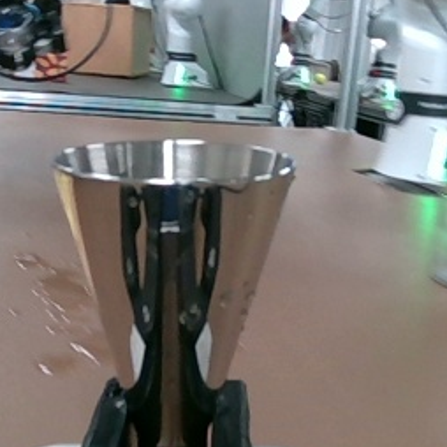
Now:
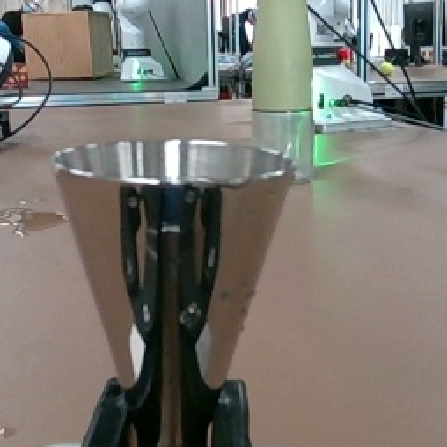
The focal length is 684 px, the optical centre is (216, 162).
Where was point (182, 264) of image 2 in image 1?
moved
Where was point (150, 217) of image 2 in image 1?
moved
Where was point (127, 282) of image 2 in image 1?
on the gripper
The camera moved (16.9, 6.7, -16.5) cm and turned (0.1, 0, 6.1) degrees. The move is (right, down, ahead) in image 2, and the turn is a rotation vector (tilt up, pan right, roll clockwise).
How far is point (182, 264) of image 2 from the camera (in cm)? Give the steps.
Match in image 1: it moved, so can't triangulate
Depth by eye ~ 11.5 cm
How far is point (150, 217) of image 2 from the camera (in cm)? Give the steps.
Match in image 1: it moved, so can't triangulate
Depth by eye ~ 11.3 cm
